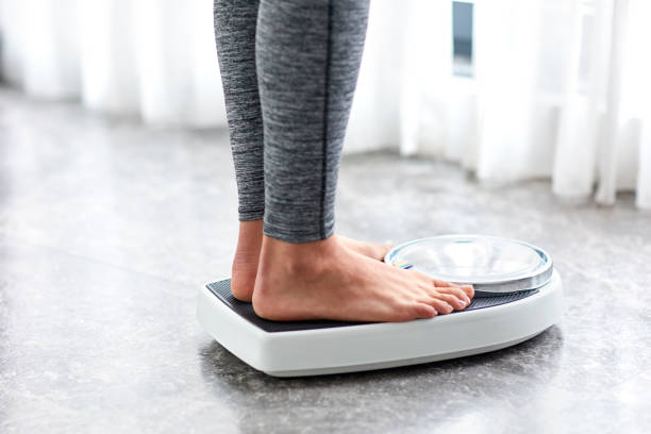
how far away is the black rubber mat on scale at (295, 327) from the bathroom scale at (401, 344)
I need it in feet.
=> 0.4 ft
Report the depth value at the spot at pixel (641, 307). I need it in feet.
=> 5.4 ft
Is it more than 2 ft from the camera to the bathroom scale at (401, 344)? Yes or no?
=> Yes
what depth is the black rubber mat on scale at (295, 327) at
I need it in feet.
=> 4.8 ft
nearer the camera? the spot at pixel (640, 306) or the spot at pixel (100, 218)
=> The spot at pixel (640, 306)
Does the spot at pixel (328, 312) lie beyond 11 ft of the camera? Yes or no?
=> No
